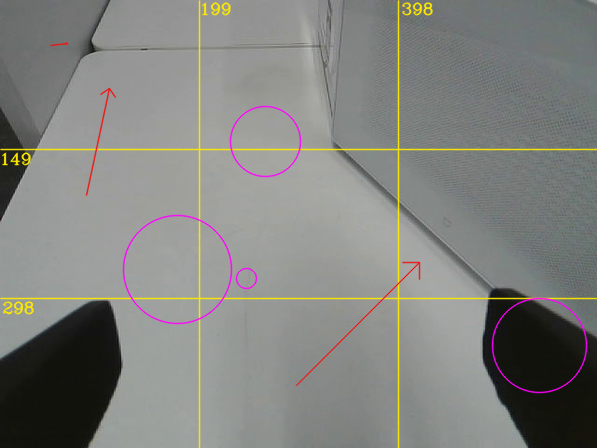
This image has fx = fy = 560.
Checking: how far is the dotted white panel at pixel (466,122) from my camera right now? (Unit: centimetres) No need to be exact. 36
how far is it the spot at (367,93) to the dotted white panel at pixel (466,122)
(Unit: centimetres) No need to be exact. 11
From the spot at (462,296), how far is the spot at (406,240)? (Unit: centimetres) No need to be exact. 6
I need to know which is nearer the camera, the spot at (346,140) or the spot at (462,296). spot at (462,296)
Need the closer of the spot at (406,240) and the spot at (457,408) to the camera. spot at (457,408)
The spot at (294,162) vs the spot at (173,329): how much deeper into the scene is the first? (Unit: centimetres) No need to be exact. 13
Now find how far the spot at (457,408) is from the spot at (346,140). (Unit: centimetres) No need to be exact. 25
